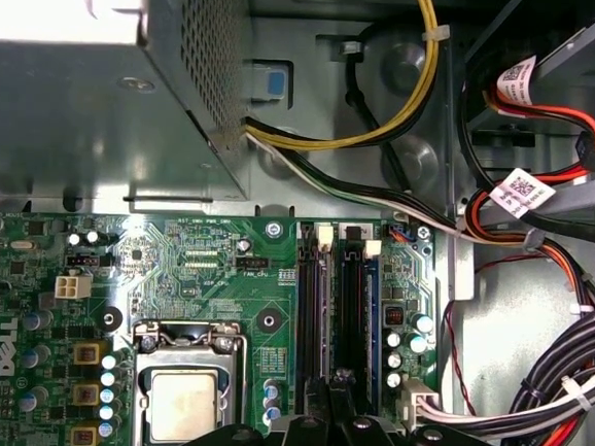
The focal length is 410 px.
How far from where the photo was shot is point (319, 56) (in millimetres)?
218

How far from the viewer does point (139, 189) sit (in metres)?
0.18

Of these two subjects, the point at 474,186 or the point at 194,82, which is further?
the point at 474,186

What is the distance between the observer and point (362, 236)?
195 mm

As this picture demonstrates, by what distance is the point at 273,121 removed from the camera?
0.21 meters

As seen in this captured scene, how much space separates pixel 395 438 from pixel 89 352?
5.80 inches

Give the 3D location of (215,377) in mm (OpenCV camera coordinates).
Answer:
(-37, 70, 185)

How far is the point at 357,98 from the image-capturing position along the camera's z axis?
21.3 centimetres

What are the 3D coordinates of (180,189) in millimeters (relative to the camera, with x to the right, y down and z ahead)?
(-50, -15, 177)

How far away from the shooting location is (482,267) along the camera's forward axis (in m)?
0.21

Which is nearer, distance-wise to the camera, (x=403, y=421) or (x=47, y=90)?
(x=47, y=90)

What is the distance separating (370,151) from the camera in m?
0.21

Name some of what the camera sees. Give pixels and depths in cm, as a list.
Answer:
- power supply box (101,93): 7.5 cm
- processor socket (181,405): 18.3 cm

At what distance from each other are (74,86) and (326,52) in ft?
0.56

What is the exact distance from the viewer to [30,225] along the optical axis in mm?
195

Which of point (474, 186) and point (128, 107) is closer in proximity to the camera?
point (128, 107)

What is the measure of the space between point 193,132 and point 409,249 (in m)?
0.13

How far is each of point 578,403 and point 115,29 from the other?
171 mm
